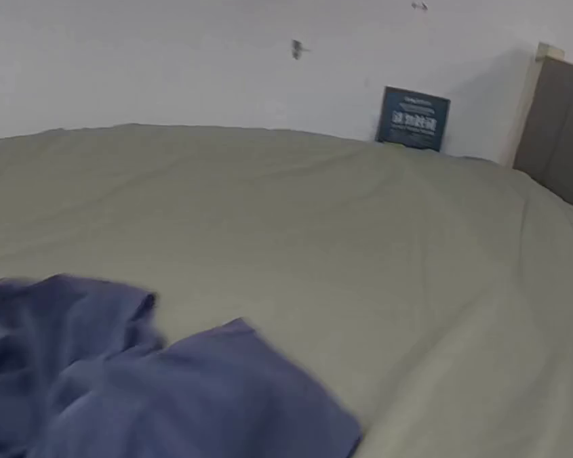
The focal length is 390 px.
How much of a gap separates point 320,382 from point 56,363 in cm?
19.5

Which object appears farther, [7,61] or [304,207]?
[7,61]

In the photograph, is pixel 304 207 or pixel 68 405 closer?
pixel 68 405

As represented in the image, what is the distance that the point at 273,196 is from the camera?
1.712 feet

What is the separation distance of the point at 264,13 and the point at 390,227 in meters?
0.607

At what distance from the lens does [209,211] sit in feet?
1.541

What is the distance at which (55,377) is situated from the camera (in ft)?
0.725

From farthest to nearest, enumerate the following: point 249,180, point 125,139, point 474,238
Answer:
point 125,139 → point 249,180 → point 474,238

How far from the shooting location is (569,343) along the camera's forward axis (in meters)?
0.320

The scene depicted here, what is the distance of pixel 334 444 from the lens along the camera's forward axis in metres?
0.213

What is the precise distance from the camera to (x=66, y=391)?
8.19 inches

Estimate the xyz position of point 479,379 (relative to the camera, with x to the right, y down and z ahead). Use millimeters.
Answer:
(162, 115, 277)

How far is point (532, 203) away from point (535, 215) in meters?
0.063

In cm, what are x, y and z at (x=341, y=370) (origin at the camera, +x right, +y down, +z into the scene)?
(4.3, 10.5, 27.5)

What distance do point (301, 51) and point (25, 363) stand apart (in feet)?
2.742

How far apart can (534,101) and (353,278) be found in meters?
0.781

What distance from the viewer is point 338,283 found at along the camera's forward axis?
366 millimetres

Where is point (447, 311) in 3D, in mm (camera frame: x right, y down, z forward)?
(156, 74, 346)

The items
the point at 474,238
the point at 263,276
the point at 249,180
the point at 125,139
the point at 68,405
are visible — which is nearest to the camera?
the point at 68,405

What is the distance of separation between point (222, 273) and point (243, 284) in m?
0.026

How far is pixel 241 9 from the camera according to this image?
79.1 cm

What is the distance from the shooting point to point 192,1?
77.2cm

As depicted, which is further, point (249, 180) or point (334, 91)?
point (334, 91)
